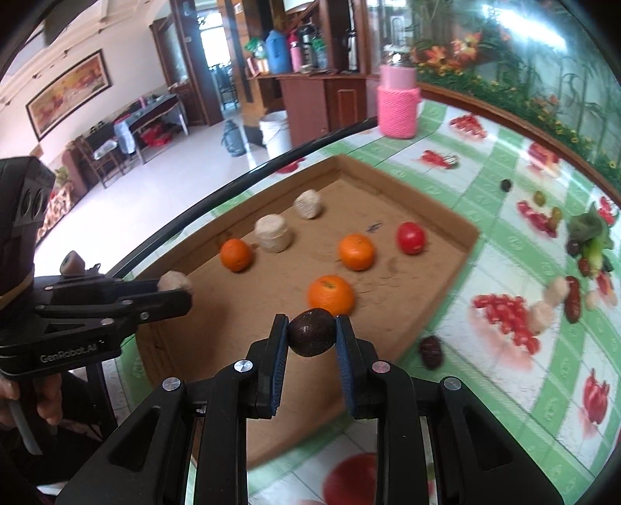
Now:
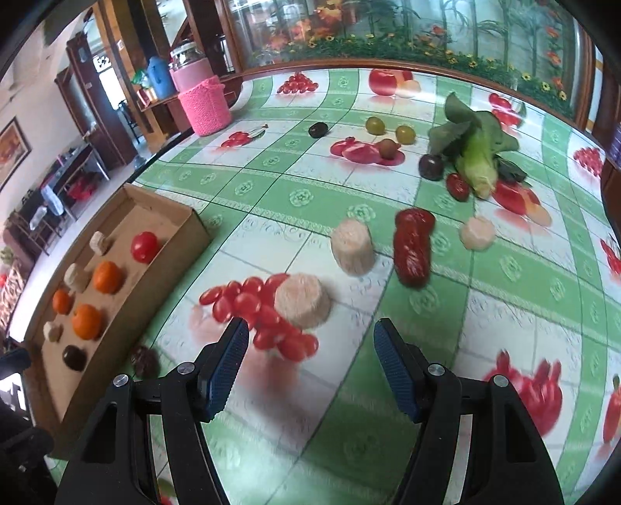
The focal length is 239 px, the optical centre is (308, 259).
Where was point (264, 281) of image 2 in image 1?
[513, 299]
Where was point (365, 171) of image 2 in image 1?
[541, 236]
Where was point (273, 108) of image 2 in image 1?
[449, 138]
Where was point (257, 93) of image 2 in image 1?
[428, 115]
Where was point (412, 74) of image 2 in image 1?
[557, 157]
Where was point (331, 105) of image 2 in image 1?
[499, 159]
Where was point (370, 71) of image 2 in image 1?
[529, 142]
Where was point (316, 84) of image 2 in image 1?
[486, 133]
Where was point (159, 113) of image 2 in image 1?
[264, 86]
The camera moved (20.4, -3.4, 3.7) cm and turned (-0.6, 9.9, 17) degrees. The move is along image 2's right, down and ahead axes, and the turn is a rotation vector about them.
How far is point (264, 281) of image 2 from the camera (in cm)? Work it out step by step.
Match in image 1: (513, 299)
Lens distortion: too large to triangulate
Depth by eye ≈ 16.6 cm
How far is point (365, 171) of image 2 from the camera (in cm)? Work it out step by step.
Match in image 1: (541, 236)
Lens distortion: too large to triangulate
Depth by eye ≈ 22.3 cm
